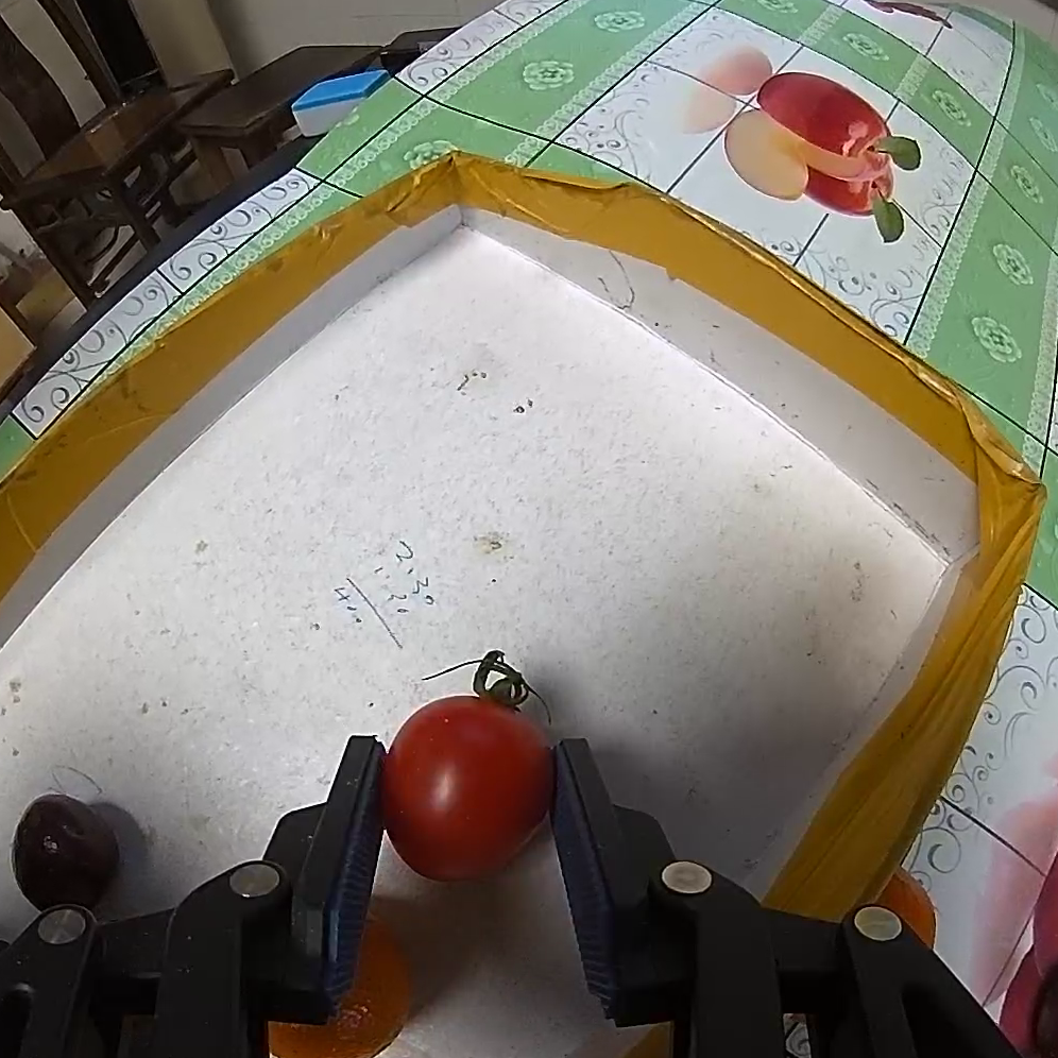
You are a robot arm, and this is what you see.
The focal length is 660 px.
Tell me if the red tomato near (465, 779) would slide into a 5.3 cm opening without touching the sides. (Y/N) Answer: Y
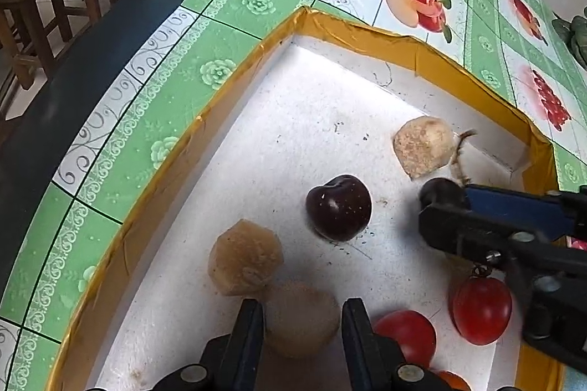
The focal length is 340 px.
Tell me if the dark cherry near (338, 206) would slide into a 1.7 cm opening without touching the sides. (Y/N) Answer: N
